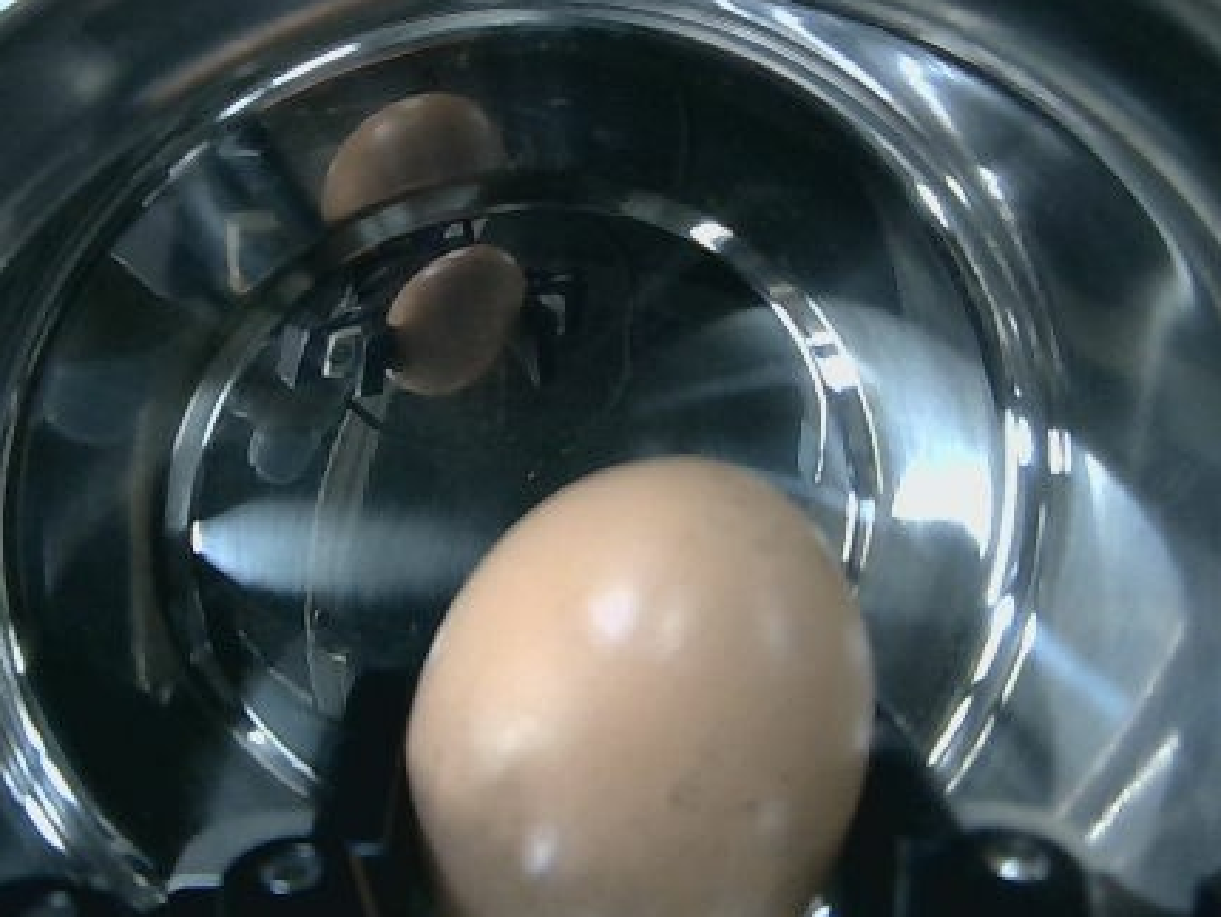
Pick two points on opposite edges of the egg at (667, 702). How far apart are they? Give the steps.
Real size ≈ 4.6 cm
Endpoints: (413, 702), (873, 702)
Size in pixels = 873 − 413 = 460 px
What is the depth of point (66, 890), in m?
0.107
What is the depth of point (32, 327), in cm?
19.8
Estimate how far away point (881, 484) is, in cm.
25.7
